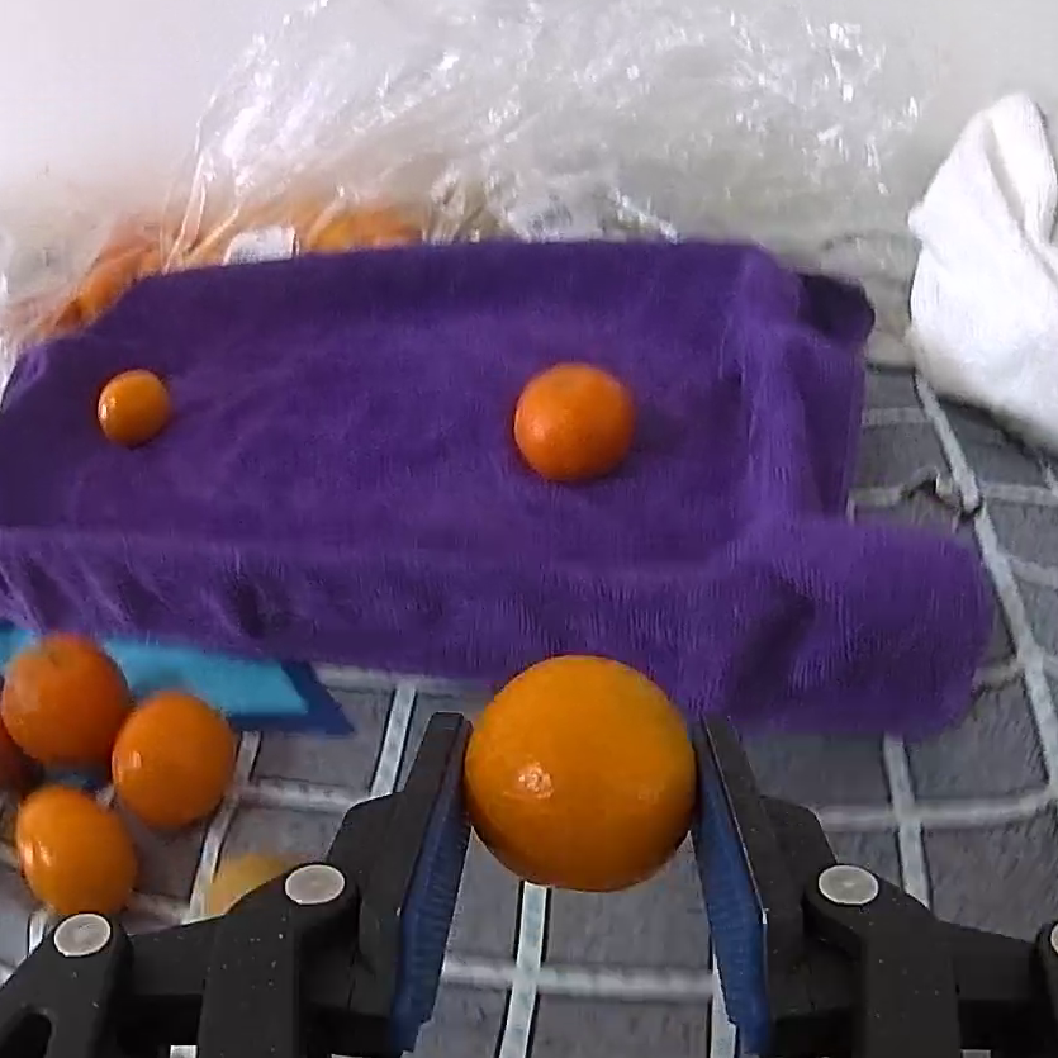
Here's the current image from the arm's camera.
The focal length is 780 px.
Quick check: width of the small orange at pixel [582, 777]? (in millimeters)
My estimate is 31 mm.
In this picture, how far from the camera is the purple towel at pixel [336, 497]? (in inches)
Around 10.4 in.
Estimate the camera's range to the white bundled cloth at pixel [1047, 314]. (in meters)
About 0.227 m from the camera.
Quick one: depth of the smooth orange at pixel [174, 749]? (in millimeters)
Maybe 171 mm.
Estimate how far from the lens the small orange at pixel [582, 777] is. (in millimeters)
Estimated at 98 mm.
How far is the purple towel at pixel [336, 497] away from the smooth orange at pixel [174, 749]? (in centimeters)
Somewhere around 11.6 cm.
